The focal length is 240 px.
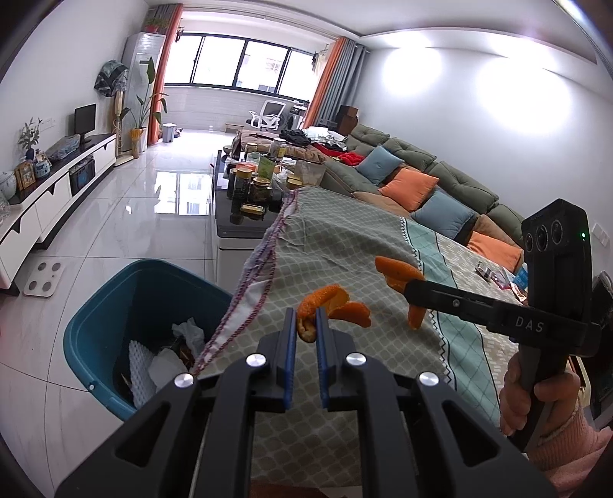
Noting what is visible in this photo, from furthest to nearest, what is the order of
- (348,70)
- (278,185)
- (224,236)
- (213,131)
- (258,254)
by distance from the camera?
1. (213,131)
2. (348,70)
3. (278,185)
4. (224,236)
5. (258,254)

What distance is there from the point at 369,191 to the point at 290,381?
192.4cm

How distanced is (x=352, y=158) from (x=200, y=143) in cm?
231.5

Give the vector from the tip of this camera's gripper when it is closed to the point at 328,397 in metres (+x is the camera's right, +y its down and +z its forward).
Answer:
(0.007, 0.013, -0.062)

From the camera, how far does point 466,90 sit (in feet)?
4.900

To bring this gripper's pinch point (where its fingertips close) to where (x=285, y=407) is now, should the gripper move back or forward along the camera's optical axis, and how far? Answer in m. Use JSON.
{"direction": "back", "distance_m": 0.062}

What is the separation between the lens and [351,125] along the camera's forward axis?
3.055m

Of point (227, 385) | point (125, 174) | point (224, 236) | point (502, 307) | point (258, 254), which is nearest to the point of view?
point (227, 385)

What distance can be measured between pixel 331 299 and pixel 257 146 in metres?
1.837

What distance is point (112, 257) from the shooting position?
3.294 ft

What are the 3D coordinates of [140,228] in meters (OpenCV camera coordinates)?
(-1.106, -0.176, 1.273)

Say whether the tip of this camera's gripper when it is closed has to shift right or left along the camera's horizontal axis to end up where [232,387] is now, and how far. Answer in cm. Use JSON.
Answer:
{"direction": "left", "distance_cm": 2.4}

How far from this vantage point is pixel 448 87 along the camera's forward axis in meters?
1.670

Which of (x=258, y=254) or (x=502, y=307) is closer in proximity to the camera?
(x=502, y=307)

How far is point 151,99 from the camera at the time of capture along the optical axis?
2.050 meters

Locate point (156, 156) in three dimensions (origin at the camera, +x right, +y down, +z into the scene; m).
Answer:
(-1.883, -1.223, 2.310)

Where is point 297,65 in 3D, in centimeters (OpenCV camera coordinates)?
(-18.9, -375.1, 357.4)

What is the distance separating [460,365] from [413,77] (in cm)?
316.4

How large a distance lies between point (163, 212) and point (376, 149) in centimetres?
203.6

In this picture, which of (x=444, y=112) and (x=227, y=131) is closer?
(x=444, y=112)

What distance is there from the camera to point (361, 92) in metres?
2.969

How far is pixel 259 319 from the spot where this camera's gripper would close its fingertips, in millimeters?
69

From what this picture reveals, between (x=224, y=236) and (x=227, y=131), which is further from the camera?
(x=227, y=131)

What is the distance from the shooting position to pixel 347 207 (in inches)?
17.04

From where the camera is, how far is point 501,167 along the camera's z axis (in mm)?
1342

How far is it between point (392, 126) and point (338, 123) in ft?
3.216

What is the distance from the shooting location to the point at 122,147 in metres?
1.995
